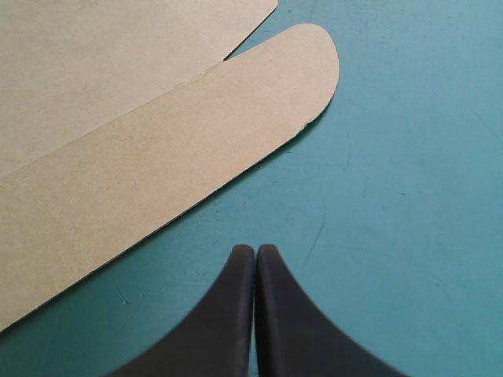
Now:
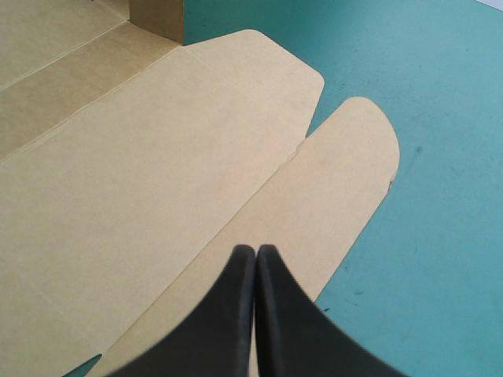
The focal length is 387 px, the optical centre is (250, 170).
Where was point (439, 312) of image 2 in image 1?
[375, 132]
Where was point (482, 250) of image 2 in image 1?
[402, 67]
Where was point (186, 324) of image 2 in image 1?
on the gripper
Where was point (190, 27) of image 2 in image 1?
out of view
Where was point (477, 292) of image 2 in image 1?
[407, 104]
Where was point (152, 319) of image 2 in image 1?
[59, 231]
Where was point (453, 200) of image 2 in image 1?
[361, 31]
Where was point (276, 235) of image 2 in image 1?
[184, 111]
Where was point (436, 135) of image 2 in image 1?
out of view
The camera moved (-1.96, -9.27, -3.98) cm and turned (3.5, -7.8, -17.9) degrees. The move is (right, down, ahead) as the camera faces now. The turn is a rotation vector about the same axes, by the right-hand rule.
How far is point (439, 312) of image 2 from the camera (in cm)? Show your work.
In image 1: (375, 132)
Lens distortion: small
Without the rotation = (375, 132) rotated by (-3.5, 7.8, 17.9) degrees = (438, 205)
Parallax in y = 205 - 312 = -107 px
Pixels from centre = 205 - 170 = 35 px
Depth = (focal length * move down - pixels from centre * move ahead) / parallax = (387 * (-9.27) - 35 * (-3.98)) / (-107) = (-3587.49 - (-139.3)) / (-107) = -3448.19 / (-107) = 32.2 cm
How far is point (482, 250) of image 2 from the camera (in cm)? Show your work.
In image 1: (402, 67)
Lens distortion: small
Without the rotation = (402, 67) rotated by (-3.5, 7.8, 17.9) degrees = (487, 148)
Parallax in y = 148 - 250 = -102 px
Pixels from centre = 148 - 170 = -22 px
Depth = (focal length * move down - pixels from centre * move ahead) / parallax = (387 * (-9.27) - (-22) * (-3.98)) / (-102) = (-3587.49 - 87.56) / (-102) = -3675.05 / (-102) = 36.0 cm
